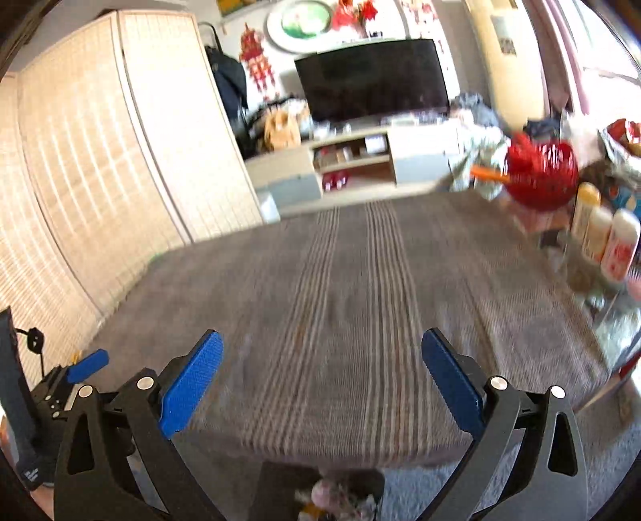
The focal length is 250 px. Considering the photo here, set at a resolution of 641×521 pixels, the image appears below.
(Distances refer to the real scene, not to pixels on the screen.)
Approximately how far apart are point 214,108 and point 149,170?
0.48 m

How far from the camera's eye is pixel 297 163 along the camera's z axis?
1.51 metres

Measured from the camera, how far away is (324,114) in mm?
1618

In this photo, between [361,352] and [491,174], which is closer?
[361,352]

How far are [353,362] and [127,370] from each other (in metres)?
0.40

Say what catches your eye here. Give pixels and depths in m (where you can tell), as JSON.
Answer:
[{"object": "red bowl", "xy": [541, 176]}, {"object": "cloth", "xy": [341, 301], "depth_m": 0.334}, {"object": "slatted screen", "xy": [100, 180]}]

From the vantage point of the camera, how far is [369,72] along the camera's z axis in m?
1.38

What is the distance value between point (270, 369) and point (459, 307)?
0.24m

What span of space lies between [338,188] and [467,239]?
1.38m

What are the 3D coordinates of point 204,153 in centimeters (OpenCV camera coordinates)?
(-50.1, -47.2, 90.1)

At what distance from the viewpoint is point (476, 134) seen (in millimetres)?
1235

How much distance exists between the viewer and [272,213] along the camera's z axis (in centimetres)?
146.6

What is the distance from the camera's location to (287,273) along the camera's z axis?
1.396ft

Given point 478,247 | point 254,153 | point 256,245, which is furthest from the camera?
point 254,153

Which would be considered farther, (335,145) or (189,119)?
(335,145)

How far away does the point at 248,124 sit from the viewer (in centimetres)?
171.0

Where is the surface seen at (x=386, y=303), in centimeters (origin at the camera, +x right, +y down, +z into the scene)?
(8.5, 5.1, 30.8)

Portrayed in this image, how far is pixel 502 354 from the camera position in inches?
7.52
